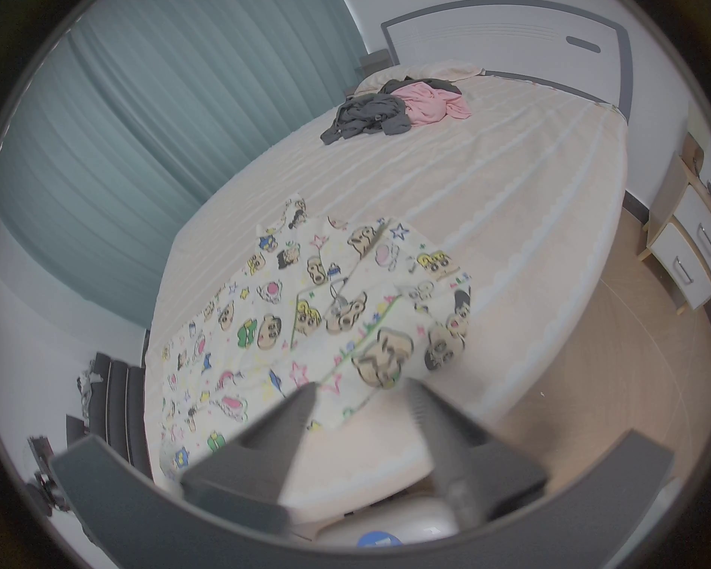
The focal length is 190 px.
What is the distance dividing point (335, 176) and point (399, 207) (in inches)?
8.77

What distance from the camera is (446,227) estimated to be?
9.40 inches

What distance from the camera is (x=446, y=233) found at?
0.235 metres

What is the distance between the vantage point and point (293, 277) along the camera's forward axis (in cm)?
29.1

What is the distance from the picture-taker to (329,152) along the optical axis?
52.5 centimetres

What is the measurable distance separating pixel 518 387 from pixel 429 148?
1.435ft

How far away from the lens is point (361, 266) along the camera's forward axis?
0.842ft

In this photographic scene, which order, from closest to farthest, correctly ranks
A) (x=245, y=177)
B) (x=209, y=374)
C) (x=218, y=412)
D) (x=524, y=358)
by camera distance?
(x=524, y=358), (x=218, y=412), (x=209, y=374), (x=245, y=177)

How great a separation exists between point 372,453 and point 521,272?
9.48 inches

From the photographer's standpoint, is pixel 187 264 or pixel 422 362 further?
pixel 187 264

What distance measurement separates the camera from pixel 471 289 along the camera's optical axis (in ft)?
0.619

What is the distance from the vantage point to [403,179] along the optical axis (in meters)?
0.322

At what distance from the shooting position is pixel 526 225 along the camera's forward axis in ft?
0.632

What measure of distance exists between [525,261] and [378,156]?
0.376m

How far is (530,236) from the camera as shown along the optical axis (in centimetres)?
18.5

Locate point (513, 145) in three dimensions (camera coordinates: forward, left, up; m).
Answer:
(0.266, -0.317, 0.278)

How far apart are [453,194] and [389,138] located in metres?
0.304

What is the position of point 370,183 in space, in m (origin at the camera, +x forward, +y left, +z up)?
(0.352, -0.029, 0.196)

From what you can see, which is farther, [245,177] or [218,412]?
[245,177]

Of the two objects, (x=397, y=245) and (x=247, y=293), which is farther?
(x=247, y=293)

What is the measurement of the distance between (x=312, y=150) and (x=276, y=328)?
639mm

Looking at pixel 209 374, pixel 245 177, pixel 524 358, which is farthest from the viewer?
pixel 245 177

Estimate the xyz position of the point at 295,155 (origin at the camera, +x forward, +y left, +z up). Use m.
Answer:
(0.653, 0.235, 0.503)
